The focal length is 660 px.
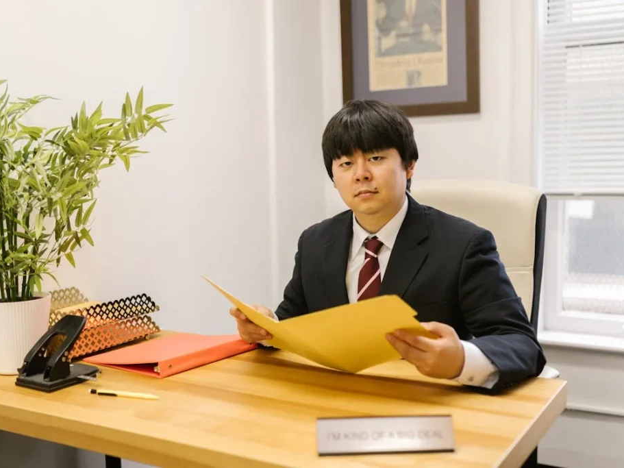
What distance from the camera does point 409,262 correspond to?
1337 millimetres

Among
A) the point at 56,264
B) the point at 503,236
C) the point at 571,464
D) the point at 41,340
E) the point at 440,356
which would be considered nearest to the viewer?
the point at 440,356

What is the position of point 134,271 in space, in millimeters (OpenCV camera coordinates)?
(-482, 100, 1790)

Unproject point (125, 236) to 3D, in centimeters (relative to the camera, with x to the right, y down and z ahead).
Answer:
(-50, 1, 176)

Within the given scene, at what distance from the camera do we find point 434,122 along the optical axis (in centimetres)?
251

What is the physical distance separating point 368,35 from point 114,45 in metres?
1.16

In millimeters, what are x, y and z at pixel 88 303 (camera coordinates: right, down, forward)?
(-540, 167, 1594)

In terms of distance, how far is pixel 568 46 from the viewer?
230cm

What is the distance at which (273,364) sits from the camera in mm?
1259

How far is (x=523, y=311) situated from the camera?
4.12 feet

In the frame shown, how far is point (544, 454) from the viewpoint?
7.74 ft

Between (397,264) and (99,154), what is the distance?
63 cm

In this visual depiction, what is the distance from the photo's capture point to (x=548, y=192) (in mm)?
2361

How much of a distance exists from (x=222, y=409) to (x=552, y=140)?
70.0 inches

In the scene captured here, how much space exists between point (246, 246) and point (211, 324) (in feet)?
0.99

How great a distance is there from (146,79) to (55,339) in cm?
87

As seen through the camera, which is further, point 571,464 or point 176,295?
point 571,464

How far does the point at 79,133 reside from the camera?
1262mm

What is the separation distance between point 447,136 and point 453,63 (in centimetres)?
26

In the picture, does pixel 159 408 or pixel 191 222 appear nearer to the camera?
pixel 159 408

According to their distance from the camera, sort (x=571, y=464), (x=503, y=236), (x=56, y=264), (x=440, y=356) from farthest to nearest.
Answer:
(x=571, y=464) > (x=503, y=236) > (x=56, y=264) > (x=440, y=356)

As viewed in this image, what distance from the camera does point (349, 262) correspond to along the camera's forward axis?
1459mm
